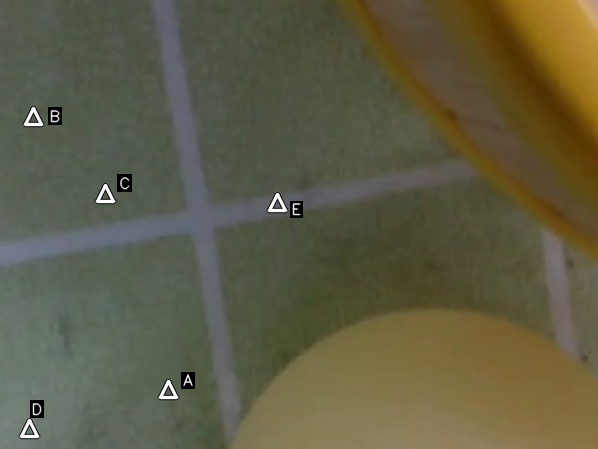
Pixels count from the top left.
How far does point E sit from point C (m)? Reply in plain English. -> Straight-line distance, point C to point E: 0.023 metres.
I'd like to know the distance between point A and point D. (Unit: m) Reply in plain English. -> The Euclidean distance from point A to point D measures 0.021 metres.
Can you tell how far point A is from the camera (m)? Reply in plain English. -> In camera coordinates, point A has a depth of 0.156 metres.
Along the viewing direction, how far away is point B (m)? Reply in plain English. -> Point B lies at roughly 0.148 metres from the camera.
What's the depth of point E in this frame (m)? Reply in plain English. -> Point E appears at a camera distance of 0.154 metres.
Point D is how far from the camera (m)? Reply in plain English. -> The estimated depth of point D from the camera is 0.155 metres.
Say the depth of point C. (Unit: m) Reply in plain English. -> Point C appears at a camera distance of 0.151 metres.
